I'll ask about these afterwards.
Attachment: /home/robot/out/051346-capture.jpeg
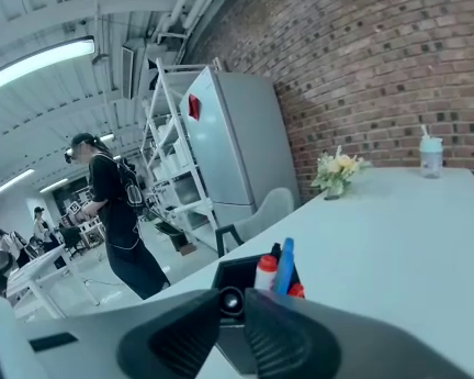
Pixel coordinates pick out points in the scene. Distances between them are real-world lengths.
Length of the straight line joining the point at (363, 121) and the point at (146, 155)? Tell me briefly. roughly 403 centimeters
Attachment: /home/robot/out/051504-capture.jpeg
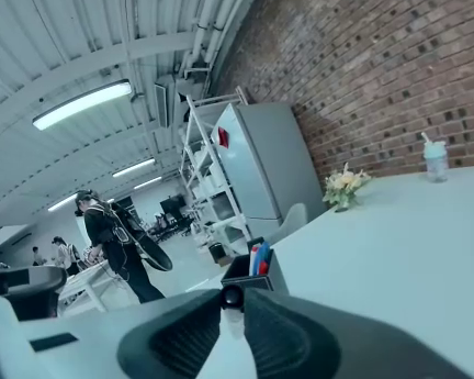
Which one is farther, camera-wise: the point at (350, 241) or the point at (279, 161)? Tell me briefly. It would be the point at (279, 161).
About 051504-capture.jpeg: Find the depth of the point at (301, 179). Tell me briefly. Its depth is about 123 centimeters.
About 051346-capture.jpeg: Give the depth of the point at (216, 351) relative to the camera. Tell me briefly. Its depth is about 18 centimeters.
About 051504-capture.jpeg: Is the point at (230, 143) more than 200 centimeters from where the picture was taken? No
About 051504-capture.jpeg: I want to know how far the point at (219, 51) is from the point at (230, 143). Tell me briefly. The distance is about 146 centimeters.
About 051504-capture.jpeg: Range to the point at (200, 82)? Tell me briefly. That's 219 centimeters.
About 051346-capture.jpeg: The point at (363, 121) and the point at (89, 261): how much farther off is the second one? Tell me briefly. Just about 184 centimeters.
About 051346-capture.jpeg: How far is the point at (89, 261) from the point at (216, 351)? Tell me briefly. It's about 426 centimeters.
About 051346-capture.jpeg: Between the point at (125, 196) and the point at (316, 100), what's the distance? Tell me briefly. About 149 centimeters.
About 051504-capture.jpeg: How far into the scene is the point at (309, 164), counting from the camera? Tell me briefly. Depth: 130 centimeters.
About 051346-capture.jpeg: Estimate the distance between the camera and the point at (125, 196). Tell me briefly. Roughly 105 centimeters.
